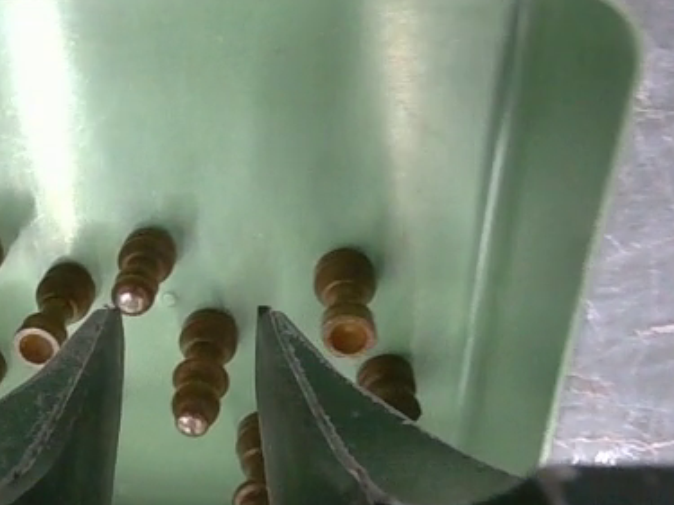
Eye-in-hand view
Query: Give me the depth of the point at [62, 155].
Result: 0.199 m
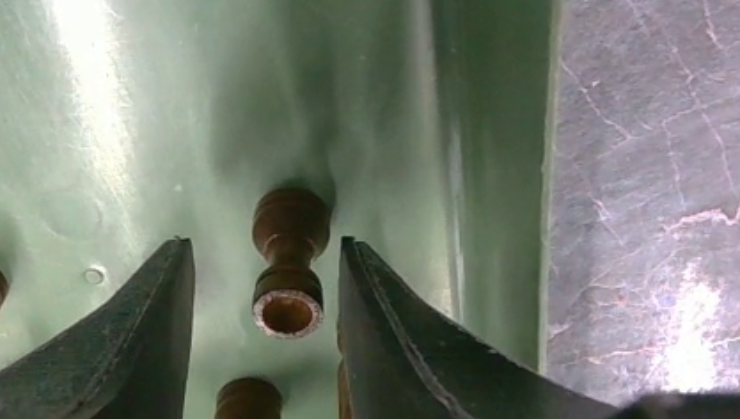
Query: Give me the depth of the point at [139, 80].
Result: 0.148 m
